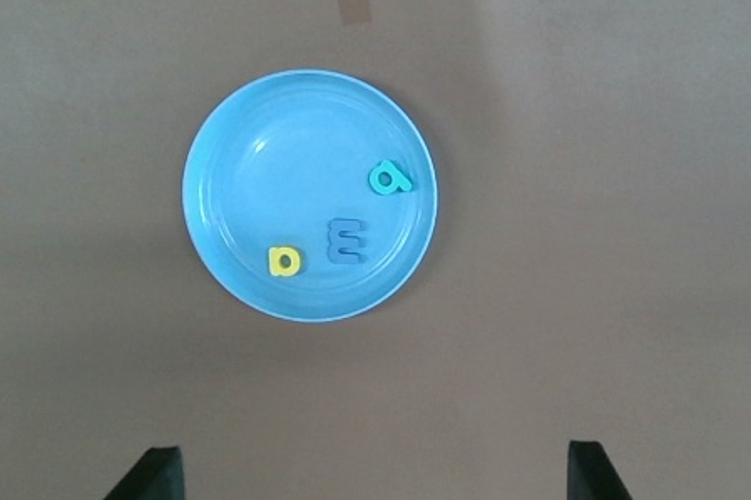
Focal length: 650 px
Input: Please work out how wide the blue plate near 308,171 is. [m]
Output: 0.196 m
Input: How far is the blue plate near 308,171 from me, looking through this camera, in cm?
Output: 51.9 cm
